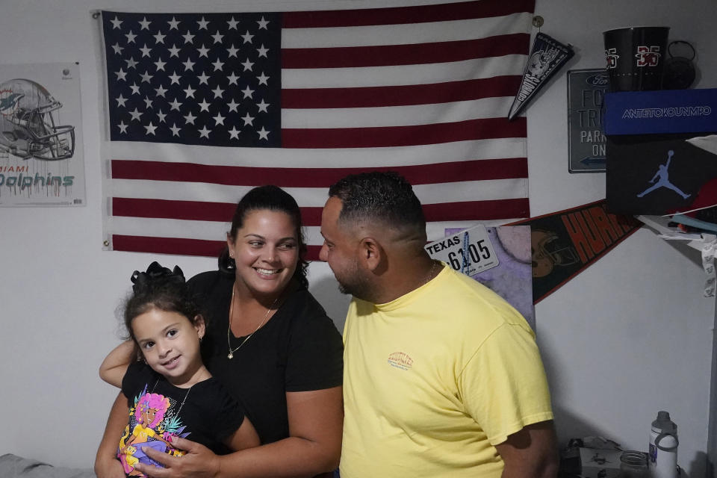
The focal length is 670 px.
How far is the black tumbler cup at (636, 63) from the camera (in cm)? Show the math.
Edges: (603, 47), (667, 47)
Actual span ≈ 23.9 cm
Apparent span = 667 − 603 = 64 px
Depth = focal length × actual span / apparent span = 670 × 23.9 / 64 = 250.2 cm
